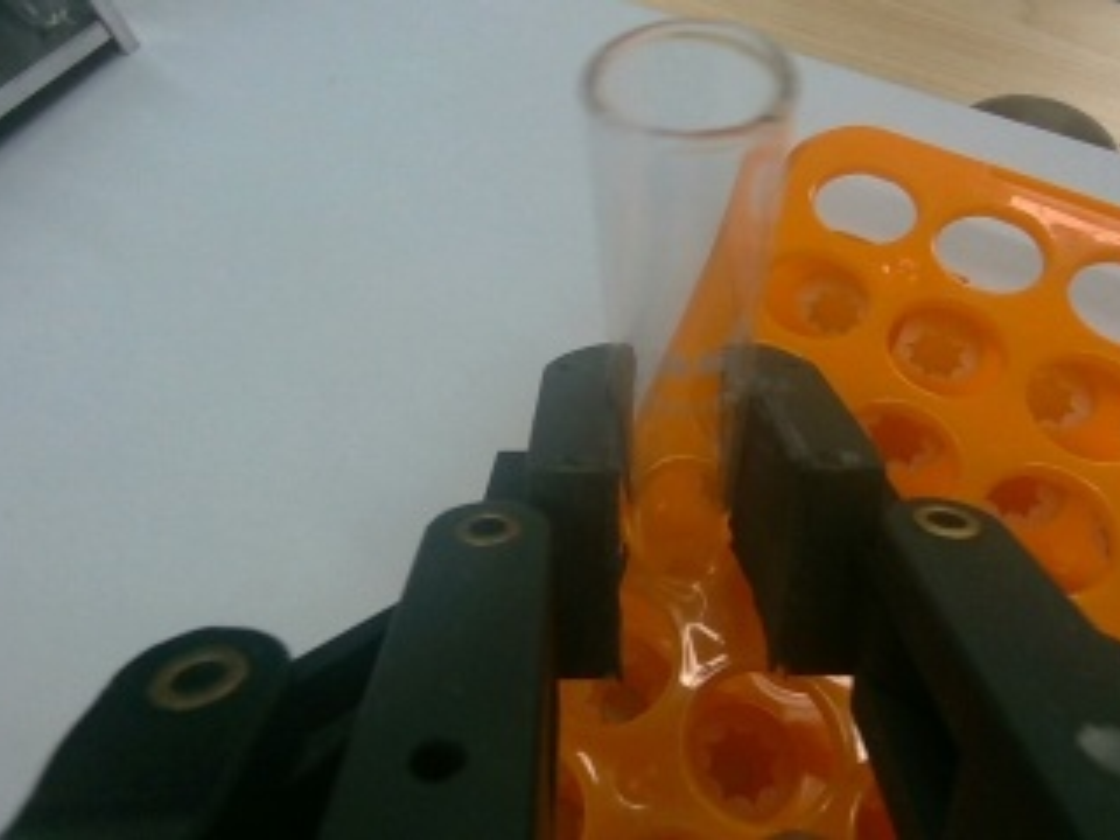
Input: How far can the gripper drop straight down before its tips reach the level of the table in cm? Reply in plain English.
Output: The drop is 5.0 cm.
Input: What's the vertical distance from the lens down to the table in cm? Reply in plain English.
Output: It's 15.2 cm up.
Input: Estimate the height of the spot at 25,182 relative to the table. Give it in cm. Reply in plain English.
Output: Its height is 0.0 cm.
